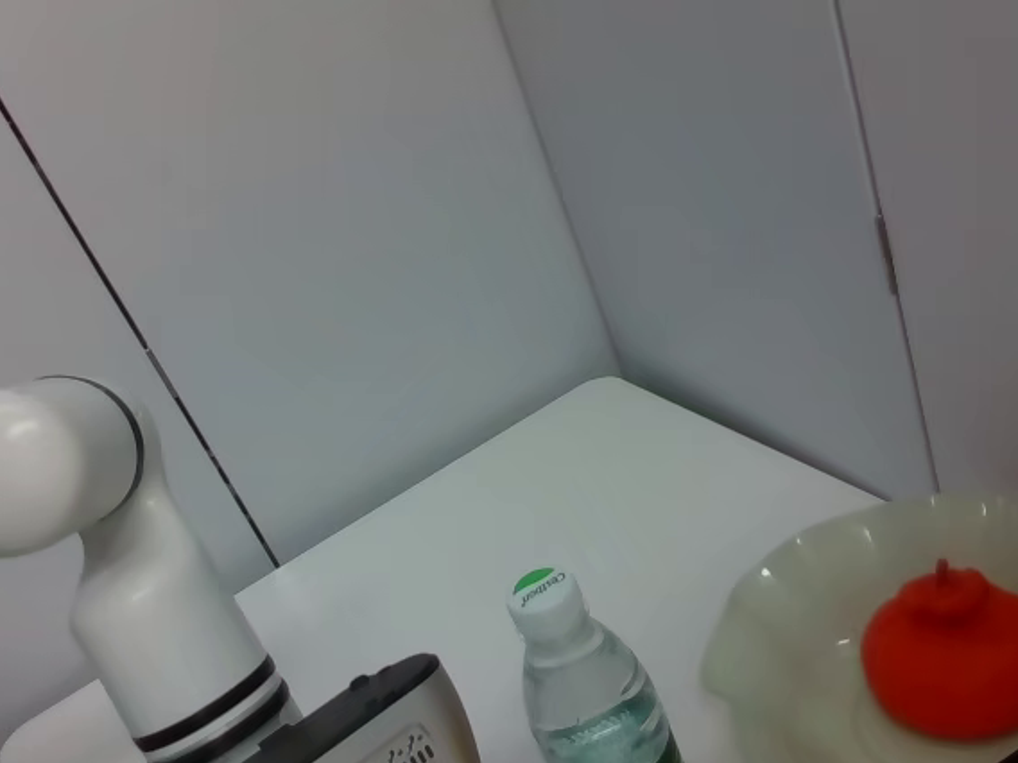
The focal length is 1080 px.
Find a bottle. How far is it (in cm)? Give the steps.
Pixel: (597, 717)
Edges: (541, 748), (659, 700)
Span in the image = sqrt((659 - 541)^2 + (748 - 700)^2) = 127 px
Real span ≈ 5.8 cm
Distance = focal length * real span / span in the image = 1080 * 5.8 / 127 = 49.3 cm
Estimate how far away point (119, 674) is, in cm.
44.1
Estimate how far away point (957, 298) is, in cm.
54.5
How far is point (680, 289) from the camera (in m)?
0.811
